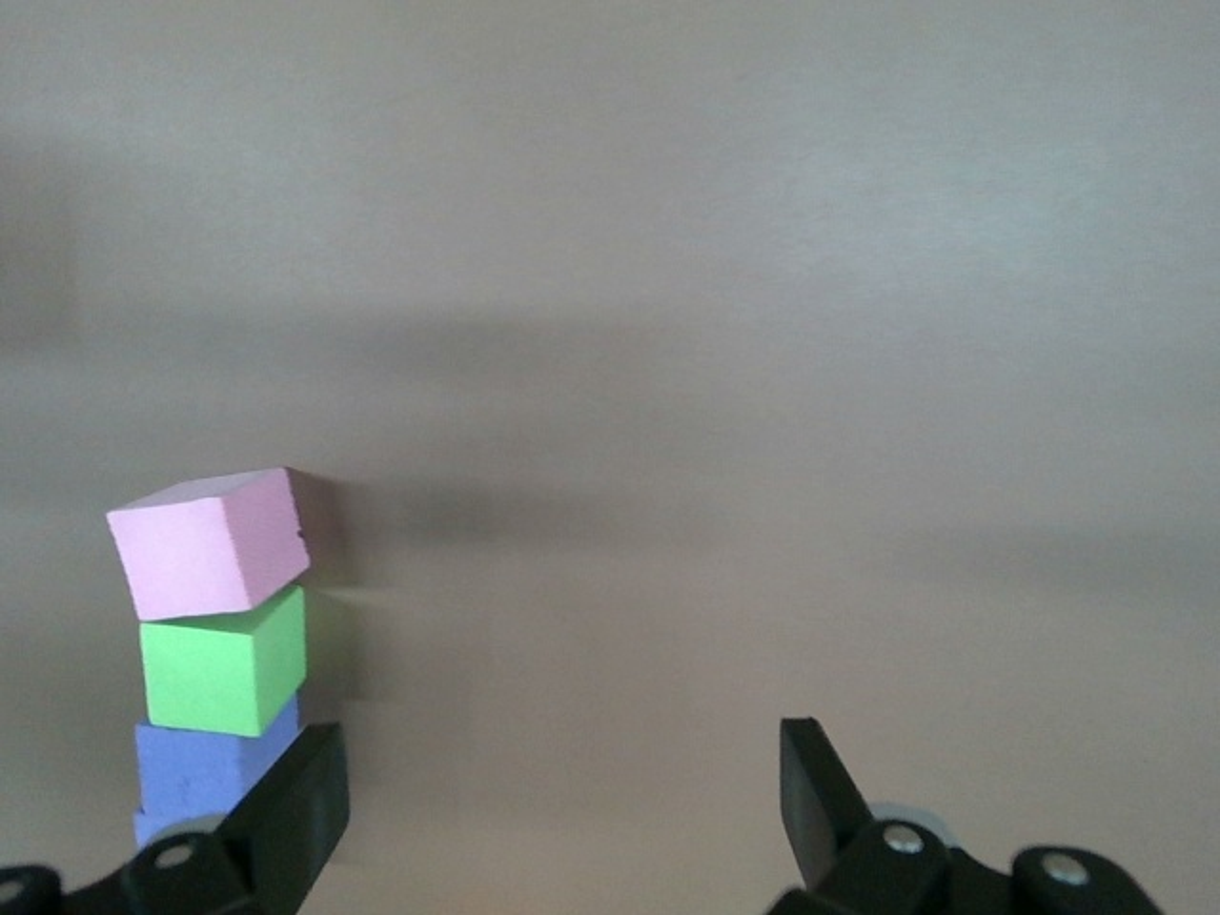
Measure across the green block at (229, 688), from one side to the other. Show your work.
Real size ≈ 6.4 cm
Opposite edges: (222, 614), (234, 733)
Size in the image = sqrt((234 - 222)^2 + (733 - 614)^2) = 120 px
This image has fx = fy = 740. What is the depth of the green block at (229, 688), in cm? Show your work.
Depth = focal length * real size / size in the image = 740 * 6.4 / 120 = 39.5 cm
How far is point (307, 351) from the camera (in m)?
0.393
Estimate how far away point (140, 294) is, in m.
0.393
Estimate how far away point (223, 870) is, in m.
0.099
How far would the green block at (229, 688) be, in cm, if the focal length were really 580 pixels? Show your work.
Depth = focal length * real size / size in the image = 580 * 6.4 / 120 = 30.9 cm
